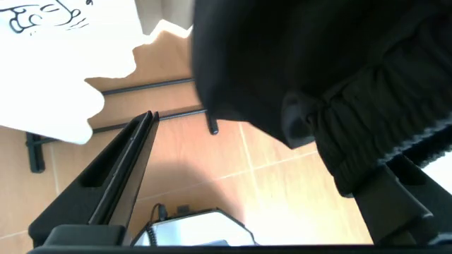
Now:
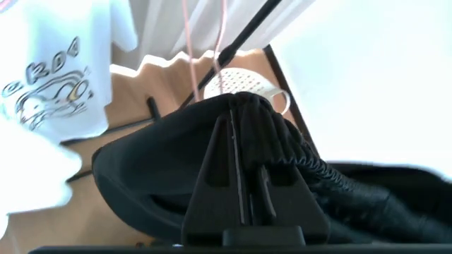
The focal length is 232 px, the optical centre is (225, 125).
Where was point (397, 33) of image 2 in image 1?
out of view
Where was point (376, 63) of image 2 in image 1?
out of view
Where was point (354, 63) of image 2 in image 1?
out of view
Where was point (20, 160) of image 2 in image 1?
out of view
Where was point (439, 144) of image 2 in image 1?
out of view
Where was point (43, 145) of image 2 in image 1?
[11, 43]
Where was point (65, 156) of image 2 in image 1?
[71, 83]
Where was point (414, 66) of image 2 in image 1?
out of view
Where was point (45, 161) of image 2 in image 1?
[27, 71]
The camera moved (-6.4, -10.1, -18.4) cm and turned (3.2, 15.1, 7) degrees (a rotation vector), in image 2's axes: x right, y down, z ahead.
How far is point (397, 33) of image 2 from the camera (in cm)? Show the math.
Match in image 1: out of view, so can't triangulate
Depth by eye ≈ 108.0 cm
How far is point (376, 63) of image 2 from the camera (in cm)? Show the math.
Match in image 1: out of view, so can't triangulate
Depth by eye ≈ 118.9 cm
